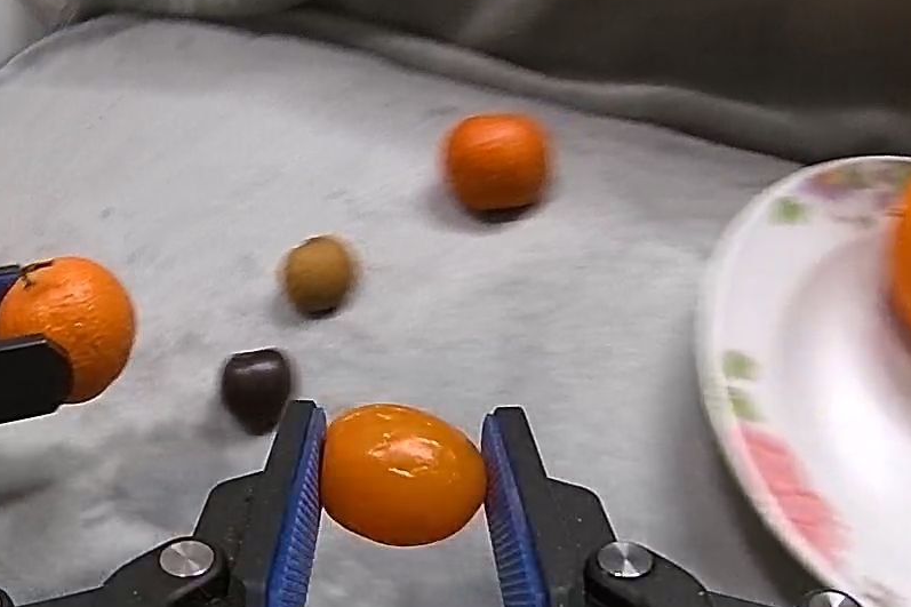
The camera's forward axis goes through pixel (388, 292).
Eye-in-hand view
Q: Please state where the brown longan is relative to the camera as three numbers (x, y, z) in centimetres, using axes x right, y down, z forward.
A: (-2.5, 0.9, 23.2)
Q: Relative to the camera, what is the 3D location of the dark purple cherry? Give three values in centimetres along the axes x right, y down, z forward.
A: (-4.1, 4.0, 20.3)
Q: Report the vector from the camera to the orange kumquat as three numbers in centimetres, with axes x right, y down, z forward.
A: (0.1, 3.5, 10.5)
